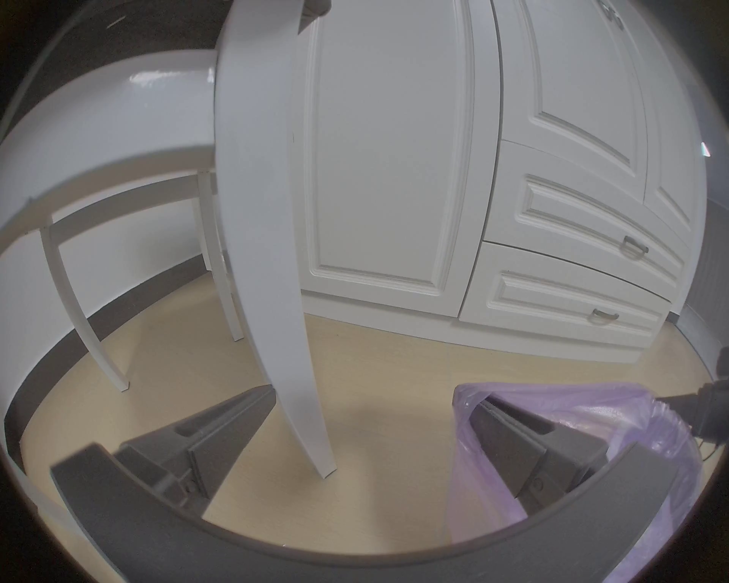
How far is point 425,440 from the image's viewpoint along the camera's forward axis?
261 mm

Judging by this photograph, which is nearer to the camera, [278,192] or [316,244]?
[278,192]

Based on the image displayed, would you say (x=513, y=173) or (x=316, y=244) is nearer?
(x=513, y=173)

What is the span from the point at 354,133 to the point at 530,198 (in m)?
0.335

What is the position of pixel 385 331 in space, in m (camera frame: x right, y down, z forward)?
(0.056, 0.100, 0.496)

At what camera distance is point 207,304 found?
0.555m

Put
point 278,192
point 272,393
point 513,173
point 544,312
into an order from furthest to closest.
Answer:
point 544,312 > point 513,173 > point 272,393 > point 278,192

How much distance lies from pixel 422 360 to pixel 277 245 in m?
0.421

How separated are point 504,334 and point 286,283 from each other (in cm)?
50.3

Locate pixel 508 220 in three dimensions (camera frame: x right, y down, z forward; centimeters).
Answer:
(25.9, -12.9, 29.2)

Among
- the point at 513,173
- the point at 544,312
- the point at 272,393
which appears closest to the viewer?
the point at 272,393

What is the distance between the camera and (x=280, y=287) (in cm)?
7.4

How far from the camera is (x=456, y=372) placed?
15.06 inches

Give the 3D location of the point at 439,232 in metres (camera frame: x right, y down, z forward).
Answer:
(0.140, -0.112, 0.341)

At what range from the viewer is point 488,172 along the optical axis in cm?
26.6

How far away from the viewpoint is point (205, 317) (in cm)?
49.5

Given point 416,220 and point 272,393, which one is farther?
point 416,220

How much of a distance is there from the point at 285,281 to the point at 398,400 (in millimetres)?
338

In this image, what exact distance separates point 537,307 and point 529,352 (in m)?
0.146

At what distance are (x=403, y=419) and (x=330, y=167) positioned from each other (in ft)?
1.557

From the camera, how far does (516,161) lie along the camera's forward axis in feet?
0.785

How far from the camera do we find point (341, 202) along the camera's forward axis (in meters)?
0.363

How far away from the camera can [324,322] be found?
20.51 inches
